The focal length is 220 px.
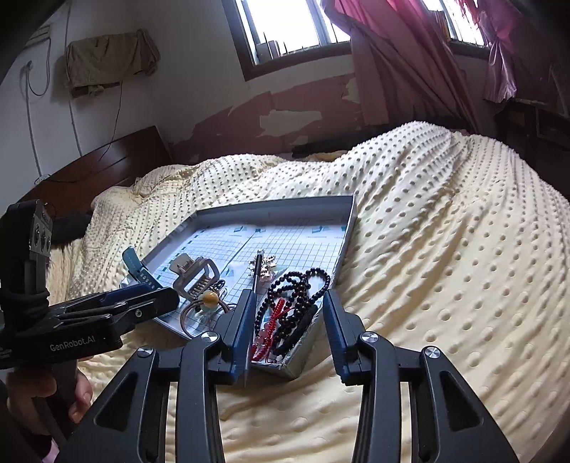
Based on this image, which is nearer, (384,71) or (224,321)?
(224,321)

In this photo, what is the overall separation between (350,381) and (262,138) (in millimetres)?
1365

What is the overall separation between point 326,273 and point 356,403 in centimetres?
13.8

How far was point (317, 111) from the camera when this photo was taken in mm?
1036

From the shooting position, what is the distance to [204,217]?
44.5 centimetres

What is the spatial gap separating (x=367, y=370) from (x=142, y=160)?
173.2 centimetres

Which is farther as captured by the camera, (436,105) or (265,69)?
(265,69)

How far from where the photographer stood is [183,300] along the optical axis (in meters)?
0.267

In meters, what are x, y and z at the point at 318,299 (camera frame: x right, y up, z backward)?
(0.026, -0.049, -0.177)

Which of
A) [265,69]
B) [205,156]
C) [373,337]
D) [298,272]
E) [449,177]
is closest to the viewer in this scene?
[373,337]

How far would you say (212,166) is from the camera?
0.684 metres

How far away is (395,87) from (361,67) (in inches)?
7.64

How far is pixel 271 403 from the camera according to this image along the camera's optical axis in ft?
0.412

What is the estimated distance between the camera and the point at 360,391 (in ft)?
0.379

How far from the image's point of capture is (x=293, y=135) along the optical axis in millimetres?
1171

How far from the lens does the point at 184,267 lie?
0.824 feet

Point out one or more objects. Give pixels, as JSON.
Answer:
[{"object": "red cord", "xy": [274, 313]}]

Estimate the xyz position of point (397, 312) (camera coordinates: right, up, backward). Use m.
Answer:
(0.088, -0.058, -0.152)
